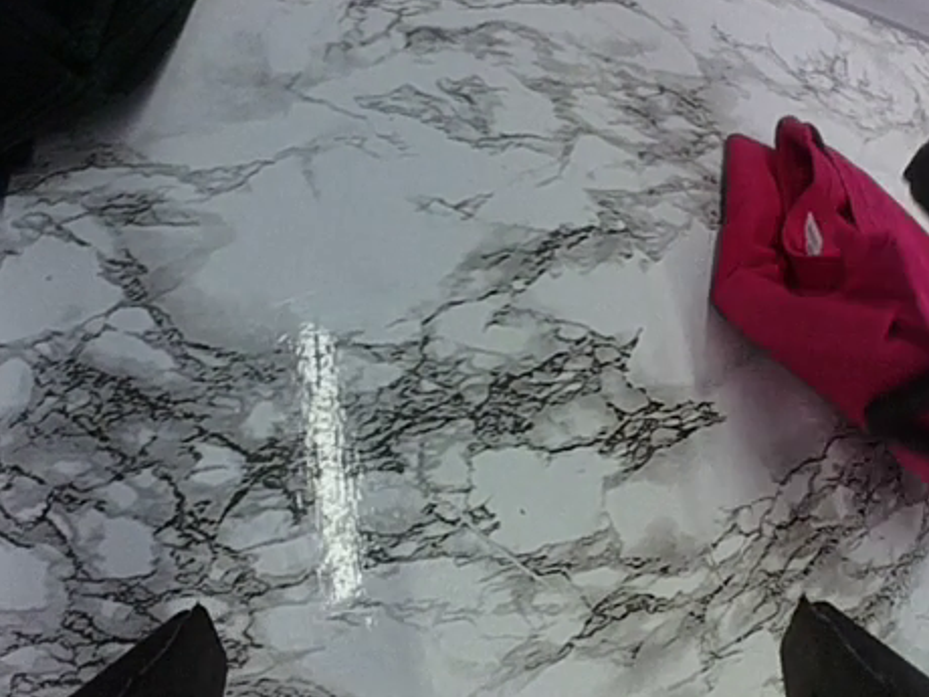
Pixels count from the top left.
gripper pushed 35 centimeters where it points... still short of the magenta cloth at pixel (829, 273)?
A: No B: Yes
A
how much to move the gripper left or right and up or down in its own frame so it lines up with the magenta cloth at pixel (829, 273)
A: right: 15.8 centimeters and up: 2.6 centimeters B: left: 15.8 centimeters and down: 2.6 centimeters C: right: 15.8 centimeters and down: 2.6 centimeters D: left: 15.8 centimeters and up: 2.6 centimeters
C
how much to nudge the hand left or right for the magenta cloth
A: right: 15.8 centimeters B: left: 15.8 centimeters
A
